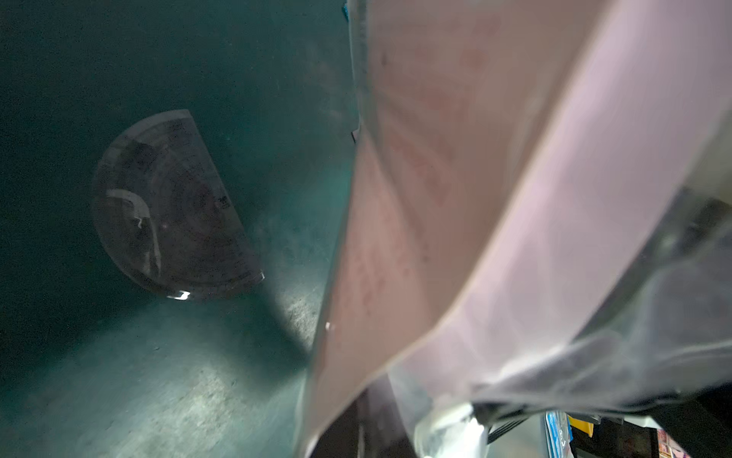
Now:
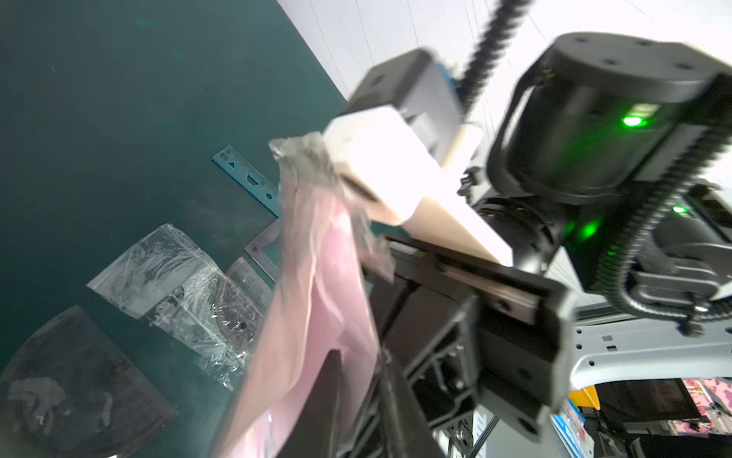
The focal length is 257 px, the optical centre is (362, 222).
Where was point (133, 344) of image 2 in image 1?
[235, 184]
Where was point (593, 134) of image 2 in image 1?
moved
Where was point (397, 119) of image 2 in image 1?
moved
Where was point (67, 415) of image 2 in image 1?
[164, 229]
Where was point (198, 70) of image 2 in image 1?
out of view
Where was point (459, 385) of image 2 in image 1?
moved
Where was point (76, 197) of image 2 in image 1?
out of view
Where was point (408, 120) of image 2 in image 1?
moved
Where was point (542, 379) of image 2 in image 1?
moved
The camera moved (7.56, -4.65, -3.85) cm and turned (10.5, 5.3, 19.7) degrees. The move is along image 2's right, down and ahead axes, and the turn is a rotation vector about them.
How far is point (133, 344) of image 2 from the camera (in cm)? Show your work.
Match in image 1: (235, 184)
Lens distortion: small
Corrected for the turn = (235, 184) rotated by (-10.5, -5.3, -19.7) degrees = (206, 282)
Parallax in x = 206 - 133 = 73 px
Pixels from centre = 206 - 362 = -156 px
Depth = (focal length · move right - pixels from centre · move ahead) / parallax = (257 · 7.56 - (-156) · (-3.85)) / 73 = (1942.92 - 600.6) / 73 = 1342.32 / 73 = 18.4 cm
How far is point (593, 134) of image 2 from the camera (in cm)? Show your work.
Match in image 1: it moved, so can't triangulate
Depth ≈ 10.3 cm
